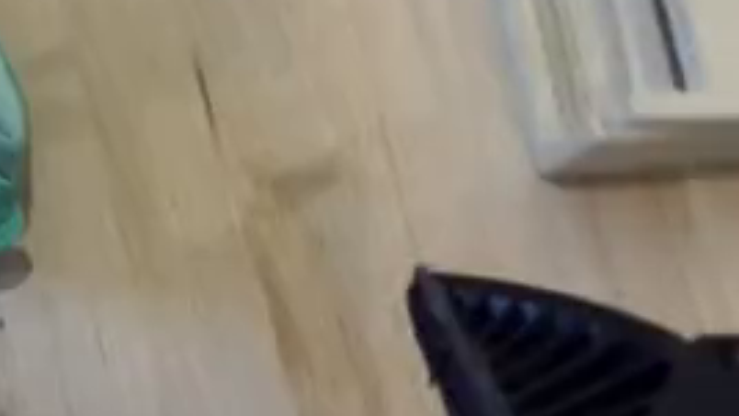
Along the optical axis, what's the offset from the surface at (296, 351) to the surface at (464, 48)? Use a full sentence.
Answer:
The surface at (464, 48) sits deeper in the scene than the surface at (296, 351), by 65 mm.
Give me the depth of the surface at (726, 287). Use a full sentence.
Answer:
From where the picture was taken, the surface at (726, 287) is about 436 mm away.
How distant is the surface at (464, 48) from the surface at (296, 351)? Use a full sentence.
Answer:
The surface at (296, 351) and the surface at (464, 48) are 148 mm apart.
depth of the surface at (461, 238)
Use a full sentence.
Answer:
The depth of the surface at (461, 238) is 401 mm.
how far away is the surface at (183, 23) from the surface at (605, 285)
Use a full sentence.
Answer:
The straight-line distance between the surface at (605, 285) and the surface at (183, 23) is 193 mm.
What distance separates the surface at (321, 389) from the camera? Use a full sentence.
Answer:
The range from the camera to the surface at (321, 389) is 362 mm.
